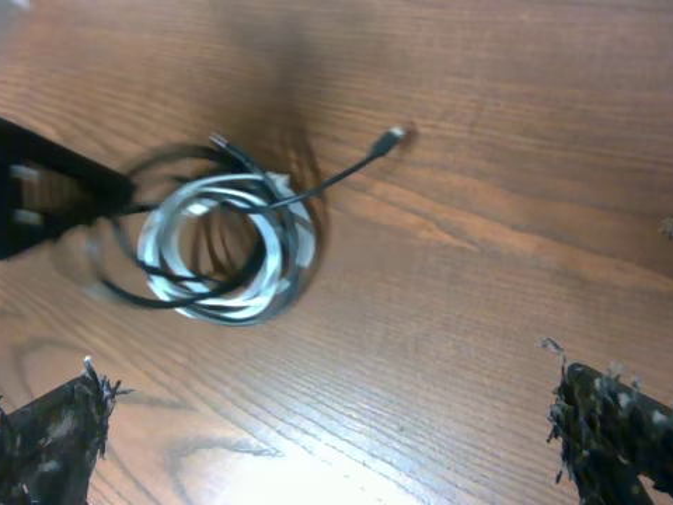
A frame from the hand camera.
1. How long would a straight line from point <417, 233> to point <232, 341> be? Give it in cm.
I'd say 16.6 cm.
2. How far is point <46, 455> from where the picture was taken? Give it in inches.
I'd estimate 3.0 in.
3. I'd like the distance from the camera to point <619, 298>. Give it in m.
Maybe 0.281 m.
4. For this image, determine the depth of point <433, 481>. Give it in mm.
Around 288 mm.
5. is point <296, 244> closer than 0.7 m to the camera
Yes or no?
Yes
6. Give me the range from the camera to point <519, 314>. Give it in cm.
Approximately 29.6 cm.
